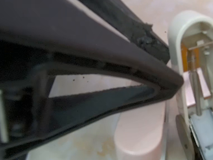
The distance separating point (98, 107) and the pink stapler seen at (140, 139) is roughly 2.5 centimetres.
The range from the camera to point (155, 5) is 19.3 centimetres.
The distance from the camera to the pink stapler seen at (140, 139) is 8.9 centimetres.
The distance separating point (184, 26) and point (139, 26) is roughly 2.1 centimetres.
